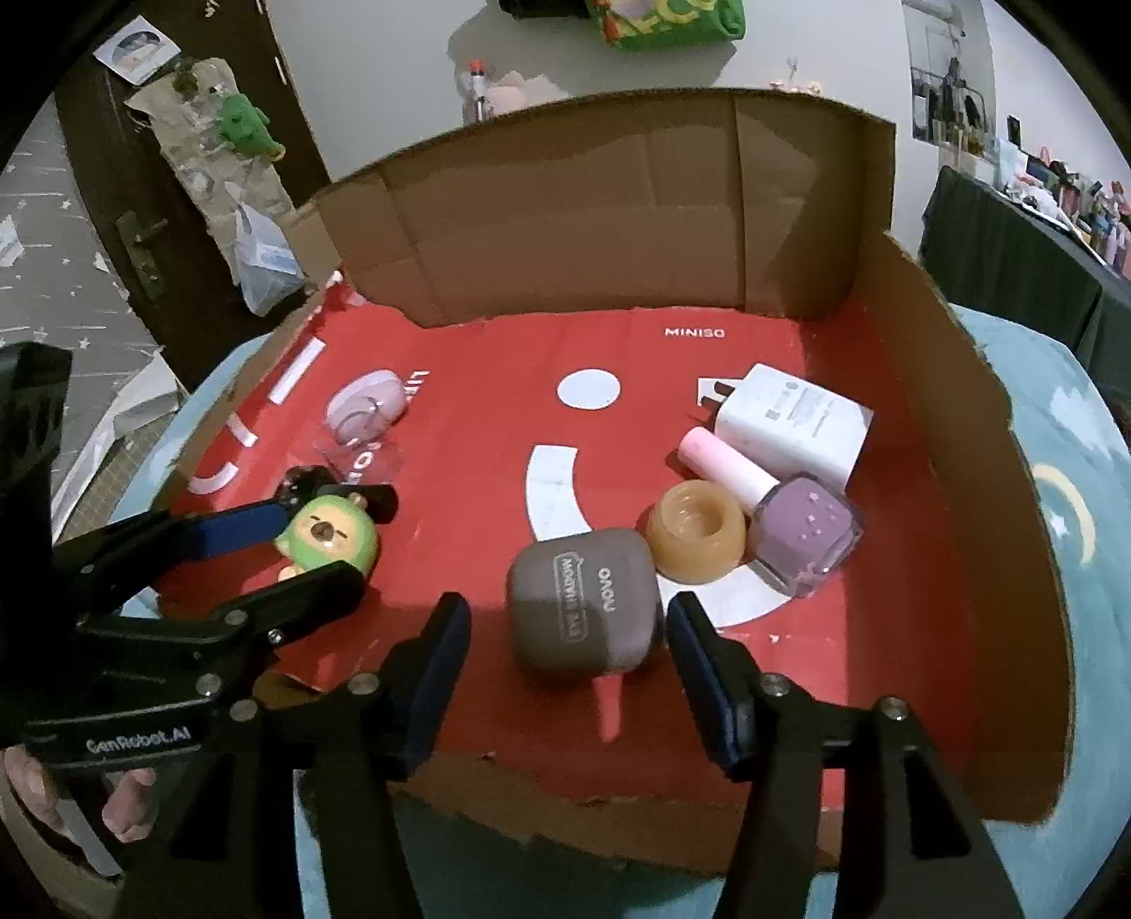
The cardboard tray at (756, 202) stays put; if you carried the grey eyeshadow case at (583, 598) there, would you move it right or left across the image?
right

Is the width of the grey eyeshadow case at (583, 598) shorter than 2.3 centimeters? Reply YES or NO.
NO.

vertically in the picture, does the grey eyeshadow case at (583, 598) go down or up to reach the cardboard tray at (756, 202)?
up

